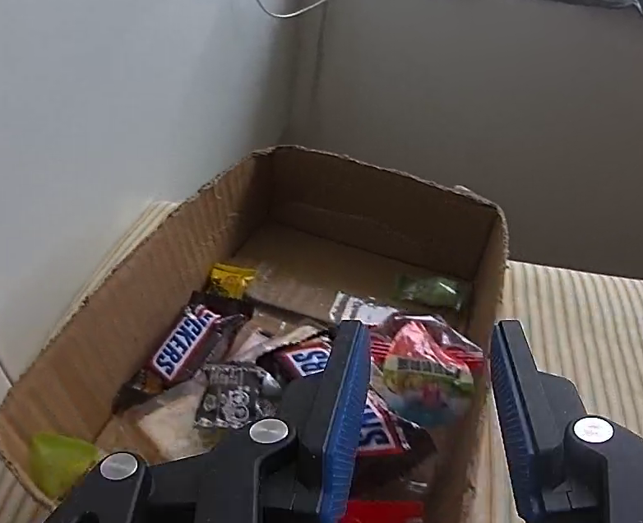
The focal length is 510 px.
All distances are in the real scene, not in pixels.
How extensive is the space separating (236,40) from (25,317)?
0.349m

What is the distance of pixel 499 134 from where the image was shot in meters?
0.707

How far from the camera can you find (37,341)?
0.875 feet

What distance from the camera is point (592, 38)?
22.95 inches

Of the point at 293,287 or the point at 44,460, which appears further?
the point at 293,287

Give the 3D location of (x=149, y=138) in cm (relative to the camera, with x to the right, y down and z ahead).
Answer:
(-13.5, -8.9, 36.5)

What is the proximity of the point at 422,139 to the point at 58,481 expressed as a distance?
0.686m

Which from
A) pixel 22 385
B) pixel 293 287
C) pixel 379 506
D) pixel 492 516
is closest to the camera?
pixel 379 506

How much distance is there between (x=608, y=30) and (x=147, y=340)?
68.1cm

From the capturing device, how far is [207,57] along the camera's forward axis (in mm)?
426

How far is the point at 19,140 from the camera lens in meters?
0.222

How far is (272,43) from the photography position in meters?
0.592

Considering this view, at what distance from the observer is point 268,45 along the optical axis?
0.581 metres

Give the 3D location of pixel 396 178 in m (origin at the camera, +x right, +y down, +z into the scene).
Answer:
(0.047, -0.053, 0.314)

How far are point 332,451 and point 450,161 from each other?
72.5 centimetres

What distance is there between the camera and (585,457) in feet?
0.224

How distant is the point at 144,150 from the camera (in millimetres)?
364

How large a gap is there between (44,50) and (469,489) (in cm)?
27.5

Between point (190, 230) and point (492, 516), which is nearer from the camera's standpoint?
point (492, 516)

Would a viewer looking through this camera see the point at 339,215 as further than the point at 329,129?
No

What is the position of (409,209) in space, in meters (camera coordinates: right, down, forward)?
(0.056, -0.034, 0.322)

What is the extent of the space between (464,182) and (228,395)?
0.655 m

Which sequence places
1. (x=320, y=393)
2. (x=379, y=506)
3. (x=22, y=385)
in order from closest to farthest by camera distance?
(x=320, y=393) < (x=379, y=506) < (x=22, y=385)
